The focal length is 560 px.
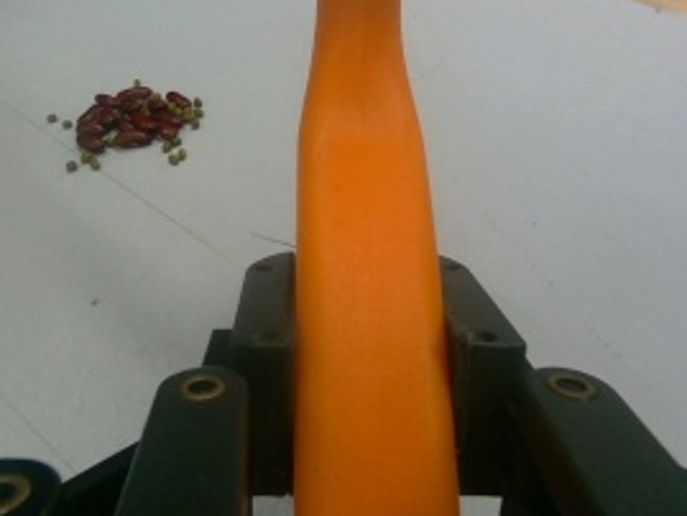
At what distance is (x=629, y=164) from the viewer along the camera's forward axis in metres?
0.27

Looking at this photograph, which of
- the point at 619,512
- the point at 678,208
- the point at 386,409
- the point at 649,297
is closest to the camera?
the point at 619,512

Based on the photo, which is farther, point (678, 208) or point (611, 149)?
point (611, 149)

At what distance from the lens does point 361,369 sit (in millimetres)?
80

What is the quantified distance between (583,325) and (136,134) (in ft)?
0.69

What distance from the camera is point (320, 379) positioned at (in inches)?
3.14

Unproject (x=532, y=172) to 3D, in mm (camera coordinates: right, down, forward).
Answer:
(86, -39, 261)

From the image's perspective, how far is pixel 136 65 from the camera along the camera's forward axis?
29.5 cm

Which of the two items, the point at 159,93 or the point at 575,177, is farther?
the point at 159,93

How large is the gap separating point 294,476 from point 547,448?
0.111ft

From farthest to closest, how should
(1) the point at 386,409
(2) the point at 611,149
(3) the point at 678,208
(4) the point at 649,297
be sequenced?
1. (2) the point at 611,149
2. (3) the point at 678,208
3. (4) the point at 649,297
4. (1) the point at 386,409

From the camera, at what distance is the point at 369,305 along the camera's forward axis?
8.6 centimetres

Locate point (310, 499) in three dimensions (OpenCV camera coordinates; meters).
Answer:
(-0.004, 0.032, 0.073)

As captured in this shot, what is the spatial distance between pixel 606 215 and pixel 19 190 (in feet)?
0.85

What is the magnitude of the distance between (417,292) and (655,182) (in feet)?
0.72

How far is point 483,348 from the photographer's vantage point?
0.255ft

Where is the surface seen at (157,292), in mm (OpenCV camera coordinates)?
(-72, 13, 211)

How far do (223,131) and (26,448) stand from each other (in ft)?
0.53

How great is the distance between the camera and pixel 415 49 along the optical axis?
0.31 metres

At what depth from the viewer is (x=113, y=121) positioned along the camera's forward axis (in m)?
0.26

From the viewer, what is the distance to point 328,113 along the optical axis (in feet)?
0.36

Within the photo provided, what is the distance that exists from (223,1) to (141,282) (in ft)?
0.68

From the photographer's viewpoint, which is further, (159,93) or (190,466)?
(159,93)
